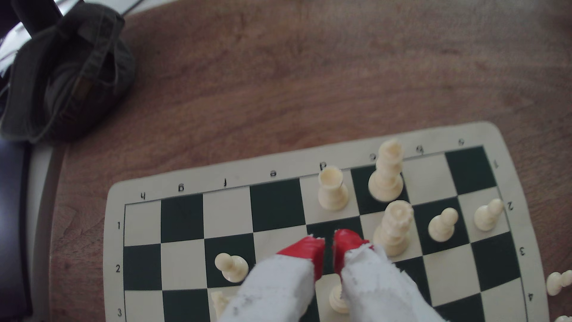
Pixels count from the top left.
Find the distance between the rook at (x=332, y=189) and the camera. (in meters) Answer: 0.23
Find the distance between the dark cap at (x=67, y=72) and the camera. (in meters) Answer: 0.36
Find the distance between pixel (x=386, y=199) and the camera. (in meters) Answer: 0.25
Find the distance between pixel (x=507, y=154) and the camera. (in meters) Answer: 0.26
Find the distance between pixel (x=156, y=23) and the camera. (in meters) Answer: 0.40
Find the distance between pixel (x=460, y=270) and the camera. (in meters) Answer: 0.22
